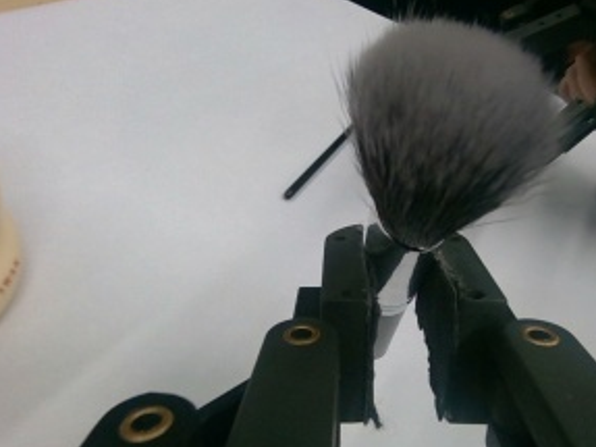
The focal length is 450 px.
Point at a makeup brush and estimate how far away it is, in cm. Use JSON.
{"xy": [447, 132], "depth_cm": 6.5}
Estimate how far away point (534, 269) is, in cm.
30.7
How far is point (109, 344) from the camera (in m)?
0.198
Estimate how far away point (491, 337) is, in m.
0.075
